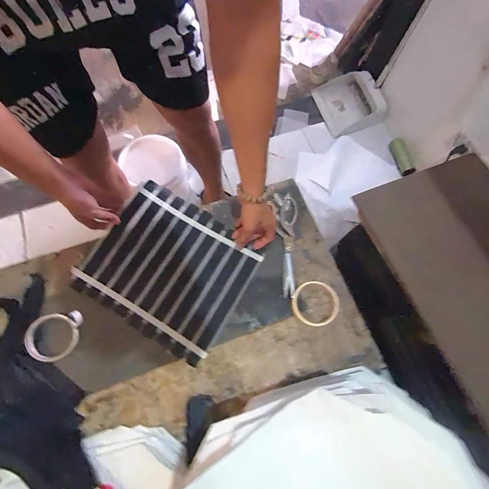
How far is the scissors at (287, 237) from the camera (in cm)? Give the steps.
Edges: (276, 193), (291, 297)
Actual size across the line of sight ≈ 23.7 cm
Size in the image = √((291 − 276)² + (297 − 193)²) = 105 px
Focal length ≈ 260 px
Depth = focal length × actual size ÷ size in the image = 260 × 23.7 ÷ 105 = 58.7 cm
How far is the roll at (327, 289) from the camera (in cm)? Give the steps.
Edges: (290, 303), (339, 303)
Actual size across the line of sight ≈ 10.1 cm
Size in the image = 339 − 290 = 49 px
Depth = focal length × actual size ÷ size in the image = 260 × 10.1 ÷ 49 = 53.6 cm
